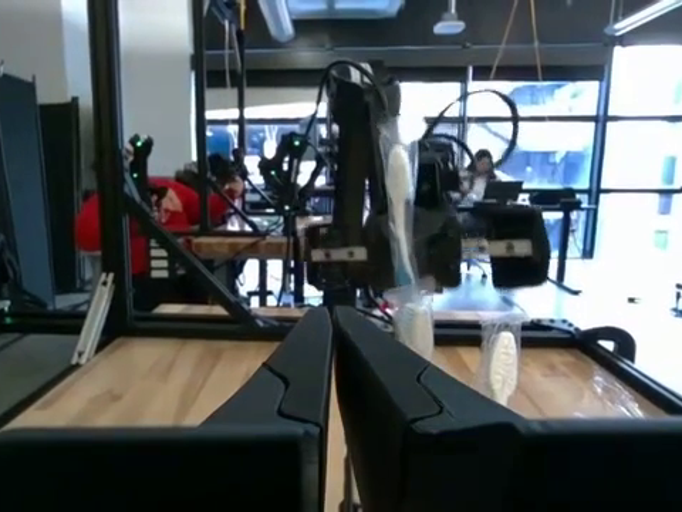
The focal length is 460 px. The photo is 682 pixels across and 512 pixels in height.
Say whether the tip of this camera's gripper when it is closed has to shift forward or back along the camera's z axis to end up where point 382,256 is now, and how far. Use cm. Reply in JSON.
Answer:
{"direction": "forward", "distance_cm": 25.7}

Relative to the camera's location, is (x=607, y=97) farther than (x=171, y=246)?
Yes

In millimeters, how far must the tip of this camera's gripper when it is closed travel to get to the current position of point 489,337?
168

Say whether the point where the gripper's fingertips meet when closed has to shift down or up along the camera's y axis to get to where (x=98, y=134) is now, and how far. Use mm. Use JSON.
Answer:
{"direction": "up", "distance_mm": 201}

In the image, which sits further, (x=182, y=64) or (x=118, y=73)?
(x=182, y=64)

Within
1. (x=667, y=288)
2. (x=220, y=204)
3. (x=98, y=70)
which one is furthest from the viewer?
(x=667, y=288)

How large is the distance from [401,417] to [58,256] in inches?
156.81

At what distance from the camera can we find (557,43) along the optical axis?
162.45 inches

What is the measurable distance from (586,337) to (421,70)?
12.795 ft

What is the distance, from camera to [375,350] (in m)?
0.08

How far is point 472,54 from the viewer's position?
162.47 inches

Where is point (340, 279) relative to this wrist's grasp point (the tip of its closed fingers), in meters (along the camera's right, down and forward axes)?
(-0.001, 0.002, 0.286)

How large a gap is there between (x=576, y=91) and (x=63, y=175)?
4.37 m

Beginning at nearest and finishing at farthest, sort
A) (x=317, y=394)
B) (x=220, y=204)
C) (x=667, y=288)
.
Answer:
1. (x=317, y=394)
2. (x=220, y=204)
3. (x=667, y=288)

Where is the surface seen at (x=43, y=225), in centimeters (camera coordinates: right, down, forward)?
(-221.8, -22.7, 322.2)

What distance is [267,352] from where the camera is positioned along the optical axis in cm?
67.7

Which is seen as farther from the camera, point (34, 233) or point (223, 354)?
point (34, 233)

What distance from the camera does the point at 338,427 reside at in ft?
1.60

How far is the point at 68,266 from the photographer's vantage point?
11.167 ft

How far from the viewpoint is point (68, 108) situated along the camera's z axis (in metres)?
3.24

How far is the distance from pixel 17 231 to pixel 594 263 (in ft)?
16.11

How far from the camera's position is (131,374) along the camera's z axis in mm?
585

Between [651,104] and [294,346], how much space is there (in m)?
5.07

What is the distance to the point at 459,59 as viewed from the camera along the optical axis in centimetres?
414.6

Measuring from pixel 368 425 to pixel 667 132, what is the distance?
510.3 cm

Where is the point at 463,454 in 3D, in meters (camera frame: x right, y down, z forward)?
(0.013, 0.020, 0.049)

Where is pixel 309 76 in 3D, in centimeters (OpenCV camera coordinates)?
(-30.0, -165.6, 422.7)
